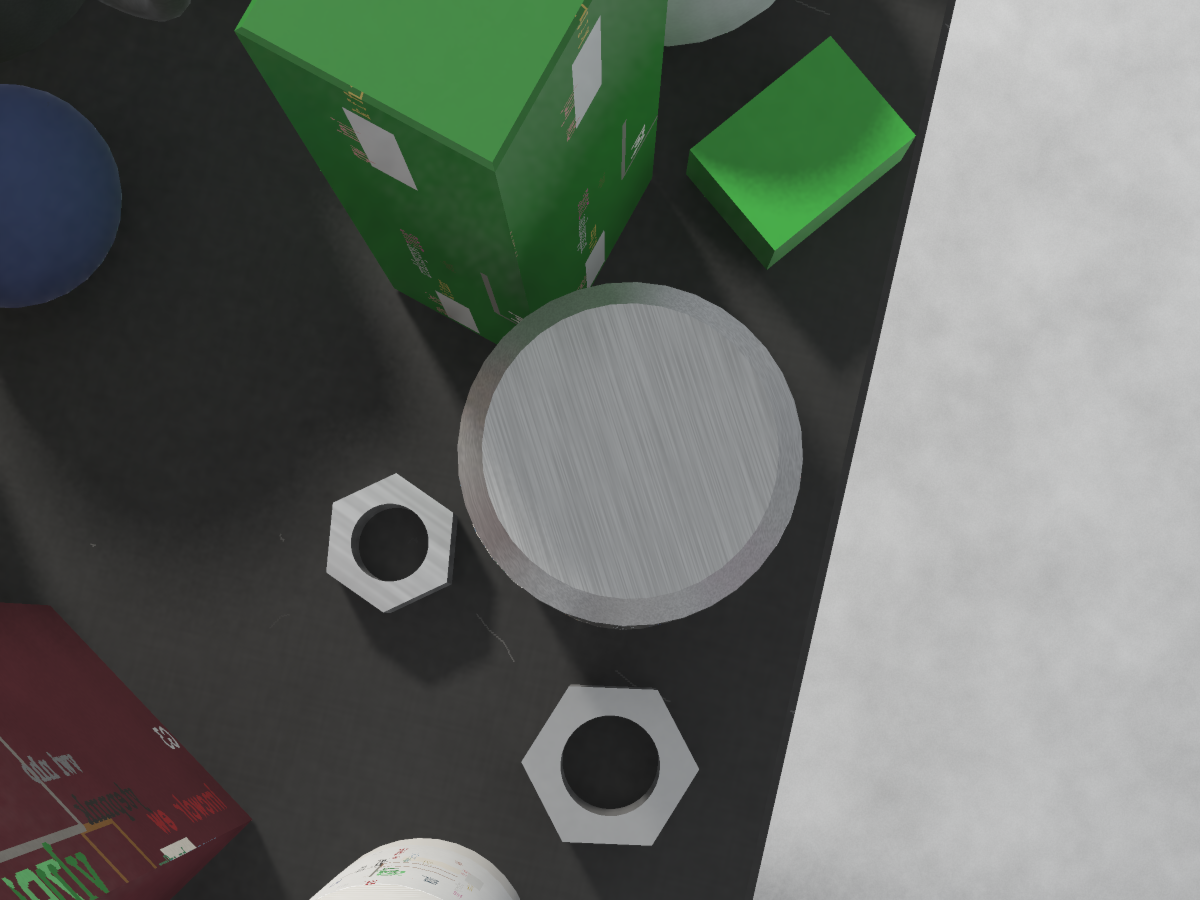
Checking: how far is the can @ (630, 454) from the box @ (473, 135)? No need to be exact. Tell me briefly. ~7 centimeters
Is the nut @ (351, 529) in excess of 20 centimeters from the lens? yep
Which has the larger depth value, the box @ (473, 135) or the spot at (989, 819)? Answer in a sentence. The spot at (989, 819) is further away.
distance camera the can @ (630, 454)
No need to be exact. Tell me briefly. Looks like 30 centimeters.
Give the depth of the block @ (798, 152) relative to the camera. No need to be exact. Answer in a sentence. I'd say 42 centimeters.
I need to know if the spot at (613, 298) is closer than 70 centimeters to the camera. yep
